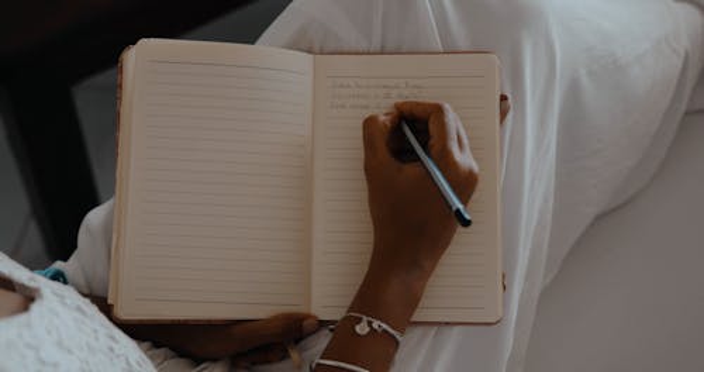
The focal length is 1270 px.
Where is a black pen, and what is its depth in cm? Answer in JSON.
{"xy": [438, 179], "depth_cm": 91.8}
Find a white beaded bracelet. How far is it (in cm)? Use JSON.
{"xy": [375, 326], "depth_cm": 94.5}
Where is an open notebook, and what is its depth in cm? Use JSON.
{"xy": [279, 181], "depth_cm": 99.5}
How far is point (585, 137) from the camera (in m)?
1.112
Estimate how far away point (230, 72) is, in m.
0.997
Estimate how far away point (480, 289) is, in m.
0.985
